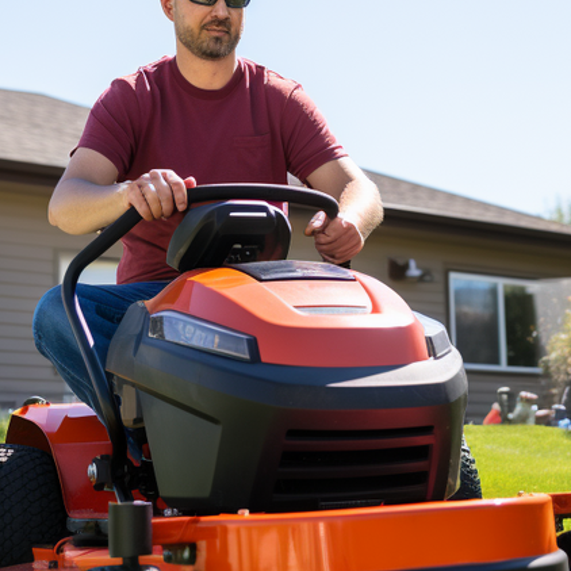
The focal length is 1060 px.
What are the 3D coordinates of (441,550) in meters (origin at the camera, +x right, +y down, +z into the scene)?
(0.28, 0.48, 1.89)

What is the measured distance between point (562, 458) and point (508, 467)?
3.10 ft

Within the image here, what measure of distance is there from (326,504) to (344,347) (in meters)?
0.32

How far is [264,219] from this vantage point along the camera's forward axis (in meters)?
2.56

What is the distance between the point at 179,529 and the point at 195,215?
2.66 feet

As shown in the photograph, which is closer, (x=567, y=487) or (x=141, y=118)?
(x=141, y=118)

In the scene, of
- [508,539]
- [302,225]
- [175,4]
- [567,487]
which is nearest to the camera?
[508,539]

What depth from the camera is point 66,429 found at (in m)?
3.22

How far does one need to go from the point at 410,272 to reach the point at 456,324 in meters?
1.15

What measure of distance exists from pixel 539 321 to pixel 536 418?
2443 millimetres

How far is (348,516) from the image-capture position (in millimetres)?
1860

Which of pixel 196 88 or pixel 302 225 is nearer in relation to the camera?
pixel 196 88

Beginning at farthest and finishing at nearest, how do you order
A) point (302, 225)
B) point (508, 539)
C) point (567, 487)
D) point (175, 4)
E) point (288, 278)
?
point (302, 225)
point (567, 487)
point (175, 4)
point (288, 278)
point (508, 539)

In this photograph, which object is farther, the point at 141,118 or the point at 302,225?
the point at 302,225

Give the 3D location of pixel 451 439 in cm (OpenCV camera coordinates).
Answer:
(35, 32, 220)

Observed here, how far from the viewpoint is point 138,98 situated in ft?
9.95

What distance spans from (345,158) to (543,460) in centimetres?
415

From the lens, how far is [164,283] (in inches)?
119

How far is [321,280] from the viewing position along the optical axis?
91.5 inches

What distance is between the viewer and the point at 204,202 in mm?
2683

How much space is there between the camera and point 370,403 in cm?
205

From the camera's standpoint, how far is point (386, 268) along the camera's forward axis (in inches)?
534

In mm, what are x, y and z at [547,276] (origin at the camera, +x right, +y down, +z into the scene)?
(3796, -126, 15325)
